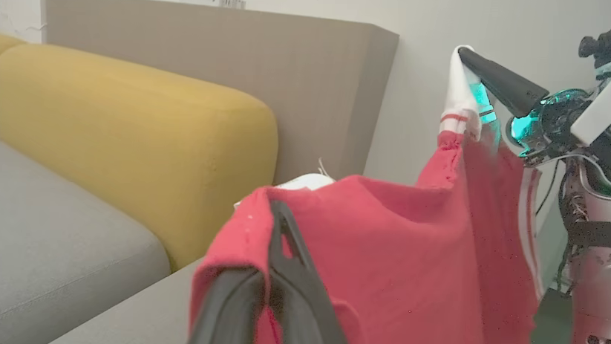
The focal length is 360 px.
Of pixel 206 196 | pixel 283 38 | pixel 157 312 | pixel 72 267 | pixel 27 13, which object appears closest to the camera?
pixel 157 312

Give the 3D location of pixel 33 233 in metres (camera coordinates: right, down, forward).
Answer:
(-0.570, 0.129, 0.693)

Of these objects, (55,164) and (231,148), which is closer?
(231,148)

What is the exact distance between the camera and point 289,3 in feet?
4.045

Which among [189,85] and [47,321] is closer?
[47,321]

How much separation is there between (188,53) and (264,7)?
1.061ft

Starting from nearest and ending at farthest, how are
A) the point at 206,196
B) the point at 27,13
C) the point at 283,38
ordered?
the point at 206,196
the point at 283,38
the point at 27,13

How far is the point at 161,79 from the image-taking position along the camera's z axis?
99.8 cm

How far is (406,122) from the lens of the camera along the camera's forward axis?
3.527ft

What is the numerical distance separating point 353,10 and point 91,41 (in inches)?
40.96

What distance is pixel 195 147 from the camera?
81.7cm

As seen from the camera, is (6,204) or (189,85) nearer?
(6,204)

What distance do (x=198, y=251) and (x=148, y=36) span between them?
32.43 inches

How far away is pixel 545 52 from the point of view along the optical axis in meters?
0.926

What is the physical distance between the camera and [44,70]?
1.115 metres

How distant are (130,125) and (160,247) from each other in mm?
325

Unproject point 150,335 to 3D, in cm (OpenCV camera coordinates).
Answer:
(-22.9, 24.2, 50.8)

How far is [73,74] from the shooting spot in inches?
41.40

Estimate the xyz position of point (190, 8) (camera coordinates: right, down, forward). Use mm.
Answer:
(-367, -523, 1133)

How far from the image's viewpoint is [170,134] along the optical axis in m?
0.842

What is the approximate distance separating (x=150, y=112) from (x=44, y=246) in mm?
391

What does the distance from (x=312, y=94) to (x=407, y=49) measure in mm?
304

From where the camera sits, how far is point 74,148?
40.68 inches
